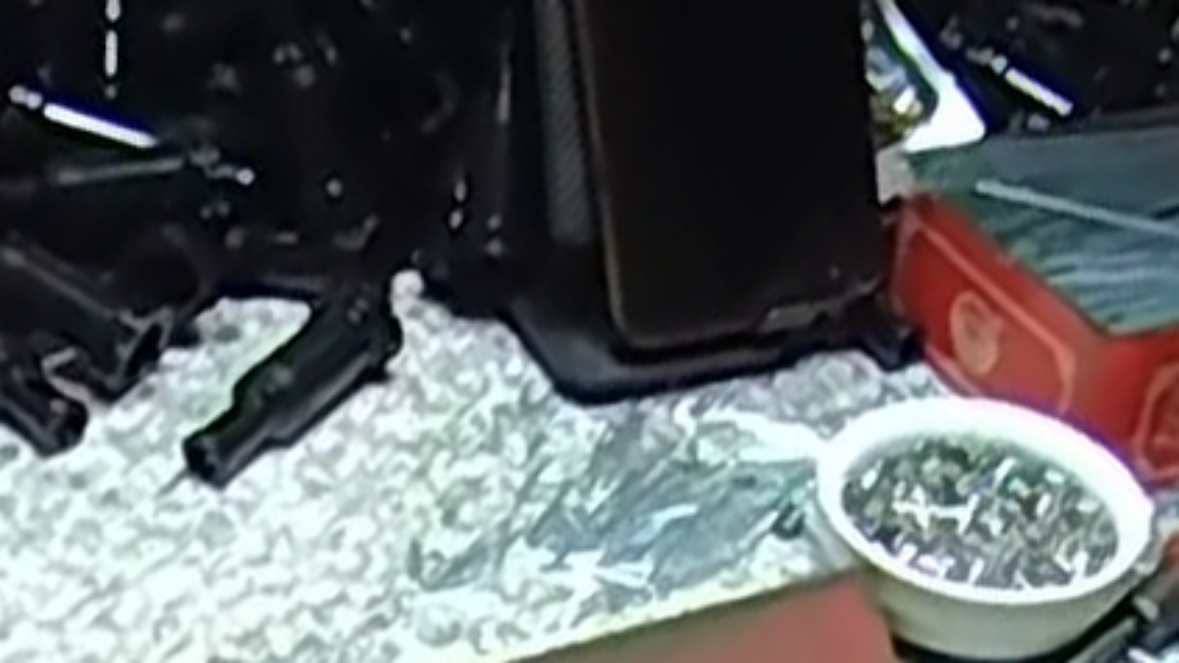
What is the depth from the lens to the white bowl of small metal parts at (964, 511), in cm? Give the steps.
Edge pixels: (815, 505), (1154, 505)
True size across the view ~ 7.6 cm
Size in pixels = 1154 - 815 = 339 px
Focal length ~ 2240 px
Distance from the camera = focal length * true size / size in pixels = 2240 * 7.6 / 339 = 50.2 cm
